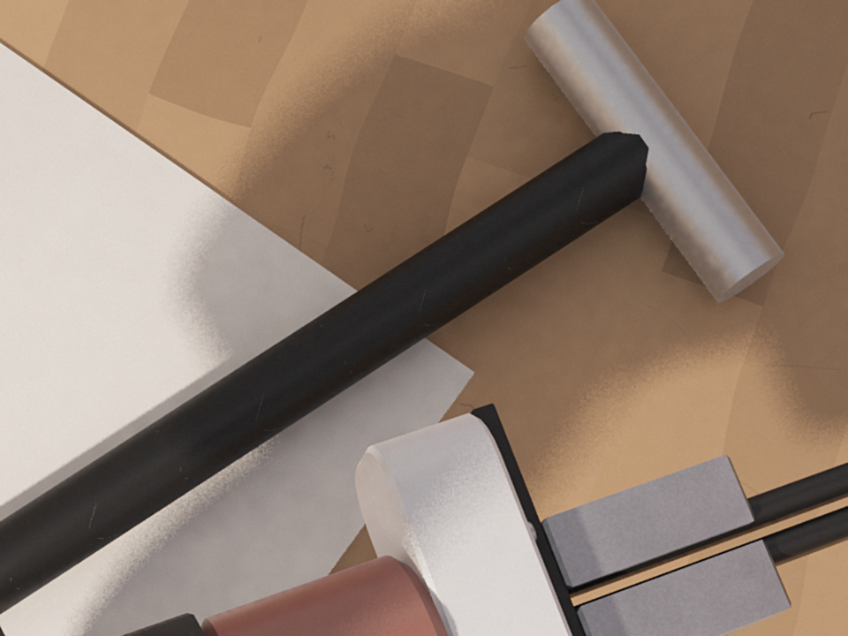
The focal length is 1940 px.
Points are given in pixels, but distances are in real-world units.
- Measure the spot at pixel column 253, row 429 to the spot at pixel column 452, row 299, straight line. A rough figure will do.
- 75 millimeters
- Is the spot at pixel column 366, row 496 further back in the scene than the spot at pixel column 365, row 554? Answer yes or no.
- no
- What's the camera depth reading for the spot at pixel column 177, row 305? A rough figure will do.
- 638 millimeters
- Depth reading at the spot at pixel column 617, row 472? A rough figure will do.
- 628 millimeters
